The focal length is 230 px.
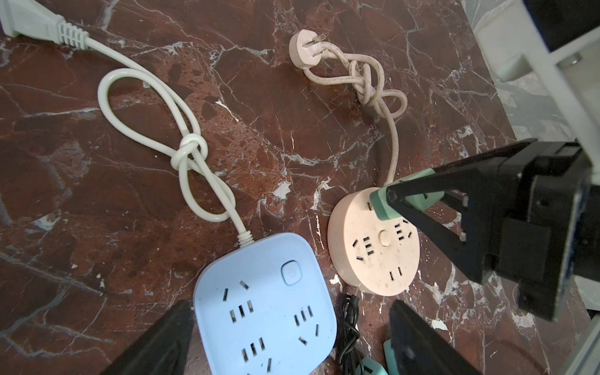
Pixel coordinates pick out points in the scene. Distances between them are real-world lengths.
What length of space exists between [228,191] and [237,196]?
11 mm

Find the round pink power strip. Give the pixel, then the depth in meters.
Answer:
[375, 249], 0.225 meters

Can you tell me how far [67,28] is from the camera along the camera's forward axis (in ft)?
0.528

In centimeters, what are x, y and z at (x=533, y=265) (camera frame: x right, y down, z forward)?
(10.6, 3.3, 10.7)

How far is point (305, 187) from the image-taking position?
0.239 metres

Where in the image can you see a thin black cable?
(349,319)

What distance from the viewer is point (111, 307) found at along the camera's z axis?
150mm

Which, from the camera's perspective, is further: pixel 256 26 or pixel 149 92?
pixel 256 26

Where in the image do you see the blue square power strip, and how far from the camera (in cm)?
[267, 316], 16.5 cm

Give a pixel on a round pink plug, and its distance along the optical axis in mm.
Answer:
[305, 50], 247 mm

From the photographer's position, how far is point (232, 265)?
163 millimetres

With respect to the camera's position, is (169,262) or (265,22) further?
(265,22)

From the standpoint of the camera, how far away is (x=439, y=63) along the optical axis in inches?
16.90

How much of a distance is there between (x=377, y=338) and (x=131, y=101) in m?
0.312

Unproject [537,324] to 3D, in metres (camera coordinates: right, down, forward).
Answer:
(0.371, 0.200, 0.369)

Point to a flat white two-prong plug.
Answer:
(23, 19)

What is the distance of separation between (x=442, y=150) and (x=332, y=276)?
27.5cm

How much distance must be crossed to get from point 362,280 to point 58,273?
0.746 feet

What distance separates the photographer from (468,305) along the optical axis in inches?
12.16

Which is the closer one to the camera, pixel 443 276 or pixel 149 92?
pixel 149 92

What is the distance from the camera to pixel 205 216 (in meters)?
0.178

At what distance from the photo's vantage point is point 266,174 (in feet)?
0.732
